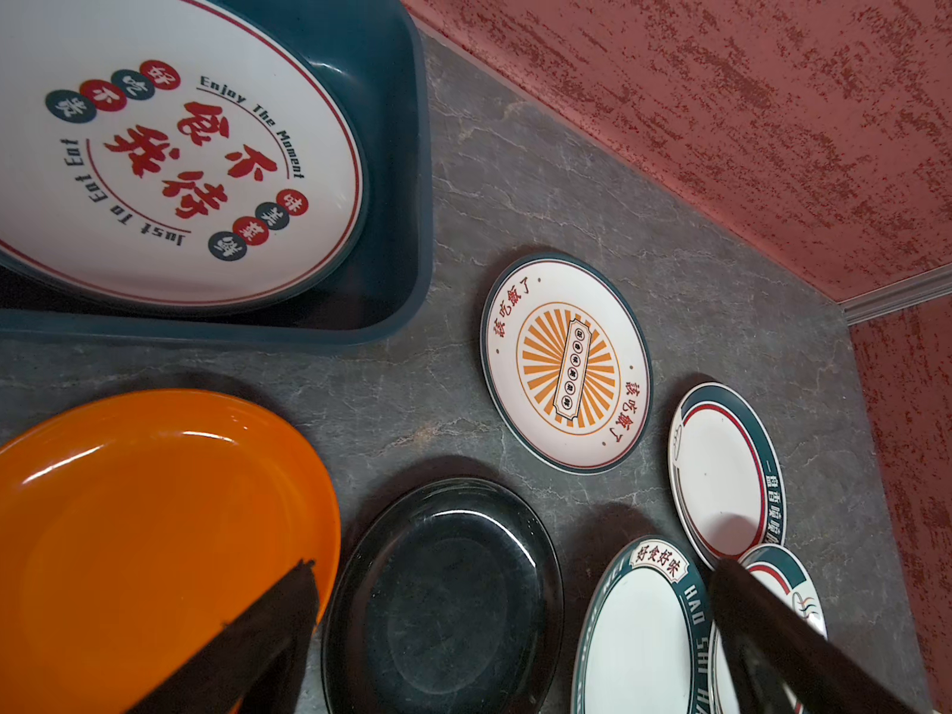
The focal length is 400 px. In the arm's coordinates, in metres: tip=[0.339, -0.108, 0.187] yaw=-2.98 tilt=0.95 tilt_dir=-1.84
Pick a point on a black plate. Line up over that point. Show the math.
Black plate: pixel (445, 611)
Going straight down, the gripper lands at: (365, 548)
Gap right in the picture ≈ 0.055 m
Gap up in the picture ≈ -0.035 m
Picture right, in the arm's axes = (cos(yaw), sin(yaw)) = (cos(-2.98), sin(-2.98)) = (-0.987, -0.161)
Picture up, in the arm's axes = (-sin(yaw), cos(yaw)) = (0.161, -0.987)
Move = gap right × picture right + gap up × picture up = 0.055 × (-0.987, -0.161) + (-0.035) × (0.161, -0.987) = (-0.060, 0.026) m
Target = tip + move = (0.339, -0.108) + (-0.060, 0.026) = (0.279, -0.082) m
Distance to move = √((-0.060)² + 0.026²) = 0.065 m
Lined up already (within 0.02 m)? 0.065 ≥ 0.02, so no
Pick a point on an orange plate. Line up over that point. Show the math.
Orange plate: pixel (132, 522)
Going straight down, the gripper lands at: (365, 548)
Gap right in the picture ≈ -0.103 m
Gap up in the picture ≈ 0.014 m
Picture right, in the arm's axes = (cos(yaw), sin(yaw)) = (cos(-2.98), sin(-2.98)) = (-0.987, -0.161)
Picture up, in the arm's axes = (-sin(yaw), cos(yaw)) = (0.161, -0.987)
Move = gap right × picture right + gap up × picture up = -0.103 × (-0.987, -0.161) + 0.014 × (0.161, -0.987) = (0.104, 0.003) m
Target = tip + move = (0.339, -0.108) + (0.104, 0.003) = (0.443, -0.105) m
Distance to move = √(0.104² + 0.003²) = 0.104 m
Lined up already (within 0.02 m)? 0.104 ≥ 0.02, so no
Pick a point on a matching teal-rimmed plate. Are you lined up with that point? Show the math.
Matching teal-rimmed plate: pixel (564, 353)
Going straight down, the gripper lands at: (365, 548)
Gap right in the picture ≈ 0.152 m
Gap up in the picture ≈ 0.140 m
Picture right, in the arm's axes = (cos(yaw), sin(yaw)) = (cos(-2.98), sin(-2.98)) = (-0.987, -0.161)
Picture up, in the arm's axes = (-sin(yaw), cos(yaw)) = (0.161, -0.987)
Move = gap right × picture right + gap up × picture up = 0.152 × (-0.987, -0.161) + 0.140 × (0.161, -0.987) = (-0.127, -0.163) m
Target = tip + move = (0.339, -0.108) + (-0.127, -0.163) = (0.212, -0.271) m
Distance to move = √((-0.127)² + (-0.163)²) = 0.207 m
Lined up (within 0.02 m)? 0.207 ≥ 0.02, so no
